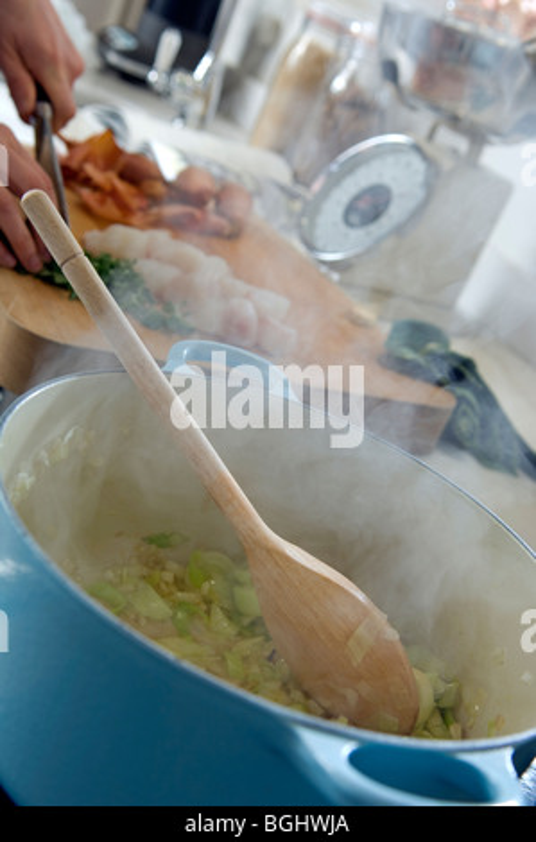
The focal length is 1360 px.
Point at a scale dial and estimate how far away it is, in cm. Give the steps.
Position in the image: (366, 197)
Opposite edges: (307, 248), (420, 147)
Size in pixels = sqrt((420 - 307)**2 + (248 - 147)**2) = 152 px
Actual size ~ 13.0 cm
Depth = focal length * actual size / size in pixels = 1360 * 13.0 / 152 = 116.3 cm
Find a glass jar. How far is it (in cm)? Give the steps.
Position in the image: (343, 104)
Opposite edges: (305, 183), (375, 25)
Size in pixels = sqrt((375 - 305)**2 + (183 - 25)**2) = 173 px
Actual size ~ 18.2 cm
Depth = focal length * actual size / size in pixels = 1360 * 18.2 / 173 = 143.1 cm
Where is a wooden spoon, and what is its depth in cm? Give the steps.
Position in the image: (280, 572)
Opposite edges: (27, 196), (404, 733)
Size in pixels = sqrt((404 - 27)**2 + (733 - 196)**2) = 656 px
Actual size ~ 31.9 cm
Depth = focal length * actual size / size in pixels = 1360 * 31.9 / 656 = 66.1 cm
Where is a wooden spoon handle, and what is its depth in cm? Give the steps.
Position in the image: (140, 362)
Opposite edges: (25, 194), (251, 538)
Size in pixels = sqrt((251 - 25)**2 + (538 - 194)**2) = 412 px
Actual size ~ 19.3 cm
Depth = focal length * actual size / size in pixels = 1360 * 19.3 / 412 = 63.7 cm
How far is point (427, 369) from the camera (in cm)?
99.9
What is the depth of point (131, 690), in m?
0.540
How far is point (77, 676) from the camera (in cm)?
54.9
